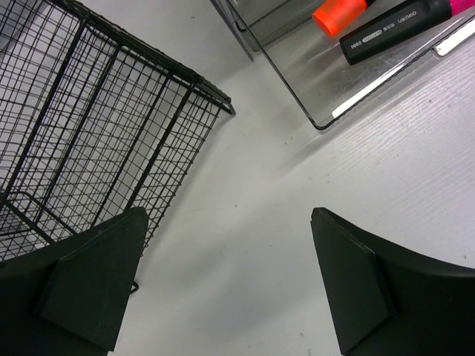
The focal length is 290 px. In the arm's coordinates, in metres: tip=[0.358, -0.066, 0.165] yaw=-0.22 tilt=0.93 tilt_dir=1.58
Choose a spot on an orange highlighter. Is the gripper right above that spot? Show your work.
Orange highlighter: at (335, 14)
Going straight down, the gripper lands at: (279, 199)
Error right in the picture ≈ 0.057 m
Error up in the picture ≈ 0.147 m
Picture right, in the arm's axes = (cos(yaw), sin(yaw)) = (cos(-0.22), sin(-0.22)) = (0.976, -0.218)
Picture up, in the arm's axes = (-sin(yaw), cos(yaw)) = (0.218, 0.976)
Move = error right × picture right + error up × picture up = 0.057 × (0.976, -0.218) + 0.147 × (0.218, 0.976) = (0.088, 0.131) m
New position = tip + move = (0.358, -0.066) + (0.088, 0.131) = (0.446, 0.065) m
Distance to move = √(0.088² + 0.131²) = 0.158 m
Lined up (within 0.02 m)? 0.158 ≥ 0.02, so no
